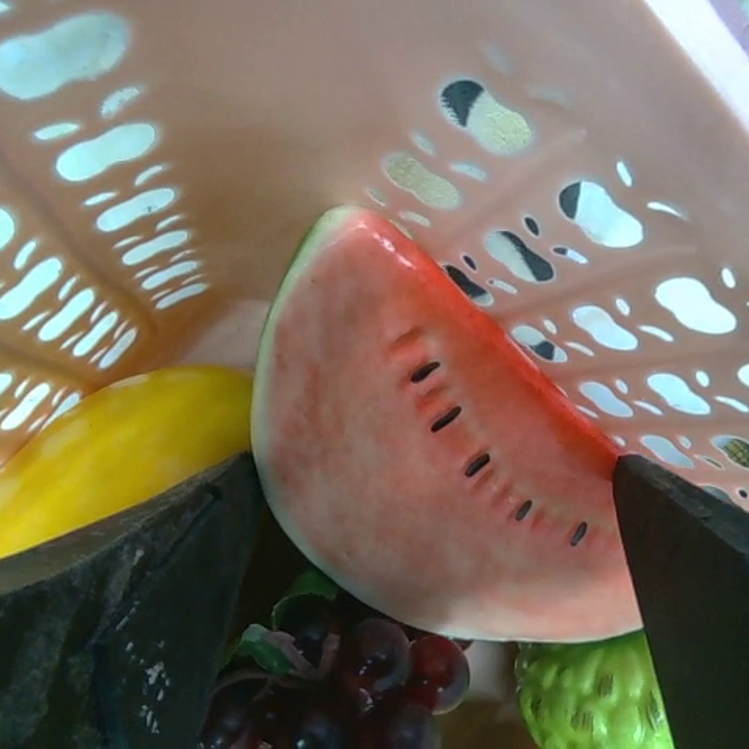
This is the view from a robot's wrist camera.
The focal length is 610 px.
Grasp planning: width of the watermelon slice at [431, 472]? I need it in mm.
I'd say 71mm.

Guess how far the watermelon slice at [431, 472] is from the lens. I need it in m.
I'd say 0.149m.

